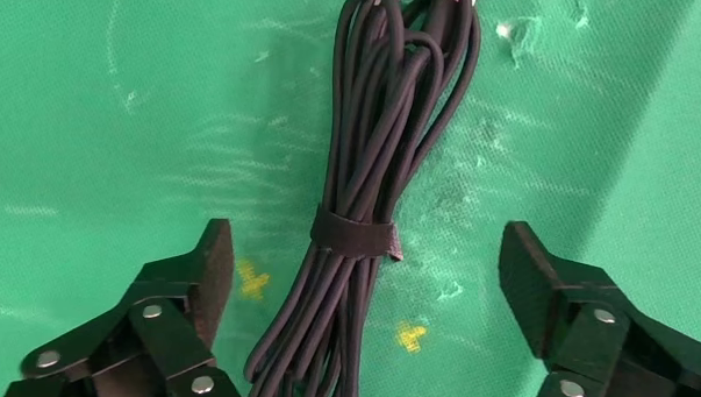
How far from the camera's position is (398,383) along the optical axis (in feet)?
0.535

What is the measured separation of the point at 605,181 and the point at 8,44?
0.180 m

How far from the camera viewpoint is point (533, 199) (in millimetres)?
154

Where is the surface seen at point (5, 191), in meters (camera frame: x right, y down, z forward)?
(-0.105, -0.002, 0.151)

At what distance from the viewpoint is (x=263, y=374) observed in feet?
0.476

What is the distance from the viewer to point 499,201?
153 millimetres

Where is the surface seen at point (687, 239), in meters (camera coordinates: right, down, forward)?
(0.104, 0.013, 0.157)

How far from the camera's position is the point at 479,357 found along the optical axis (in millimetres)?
162

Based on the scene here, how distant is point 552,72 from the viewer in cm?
14.8

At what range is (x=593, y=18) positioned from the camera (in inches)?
5.72

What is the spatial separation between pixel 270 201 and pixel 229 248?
0.018 m

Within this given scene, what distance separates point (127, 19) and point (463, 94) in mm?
98

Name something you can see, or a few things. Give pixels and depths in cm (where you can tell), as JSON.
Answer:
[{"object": "data cable", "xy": [380, 196]}, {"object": "cloth-like strap", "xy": [356, 234], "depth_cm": 13.6}]

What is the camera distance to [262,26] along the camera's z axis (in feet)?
0.474

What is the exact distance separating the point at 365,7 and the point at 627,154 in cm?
8.8
